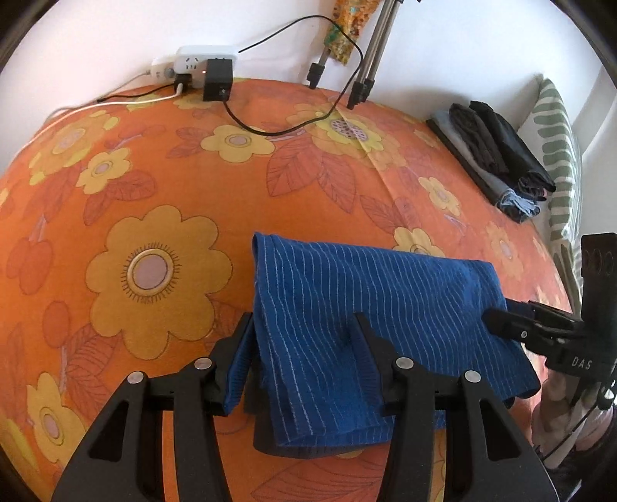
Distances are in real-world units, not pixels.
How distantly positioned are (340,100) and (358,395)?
0.428 meters

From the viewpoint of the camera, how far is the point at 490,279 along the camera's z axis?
0.505ft

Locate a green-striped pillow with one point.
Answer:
[555,154]

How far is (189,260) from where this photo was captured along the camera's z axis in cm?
13.4

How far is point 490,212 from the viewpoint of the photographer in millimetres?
296

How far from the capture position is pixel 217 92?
9.27 inches

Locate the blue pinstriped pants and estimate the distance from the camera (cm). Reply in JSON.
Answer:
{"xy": [363, 309], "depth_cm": 11.9}

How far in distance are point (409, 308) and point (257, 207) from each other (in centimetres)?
12.4

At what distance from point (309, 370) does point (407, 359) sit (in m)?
0.039

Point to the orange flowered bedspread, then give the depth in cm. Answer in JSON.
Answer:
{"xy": [154, 216], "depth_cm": 14.4}

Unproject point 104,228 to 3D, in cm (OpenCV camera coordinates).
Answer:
(-14.7, -2.0, 12.8)

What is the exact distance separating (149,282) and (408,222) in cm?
21.5

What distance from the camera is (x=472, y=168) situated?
1.133 ft

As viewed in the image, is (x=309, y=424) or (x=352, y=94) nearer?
(x=309, y=424)

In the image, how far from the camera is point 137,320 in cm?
10.7

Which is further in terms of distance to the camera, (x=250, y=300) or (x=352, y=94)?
(x=352, y=94)

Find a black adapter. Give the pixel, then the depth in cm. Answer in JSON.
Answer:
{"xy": [208, 73], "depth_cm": 21.7}

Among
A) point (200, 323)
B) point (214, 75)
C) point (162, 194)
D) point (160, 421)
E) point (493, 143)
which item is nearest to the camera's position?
point (160, 421)

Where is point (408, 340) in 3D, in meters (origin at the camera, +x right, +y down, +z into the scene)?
(0.057, 0.046, 0.115)

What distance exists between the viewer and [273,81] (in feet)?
1.100

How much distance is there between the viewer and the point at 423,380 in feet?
0.209
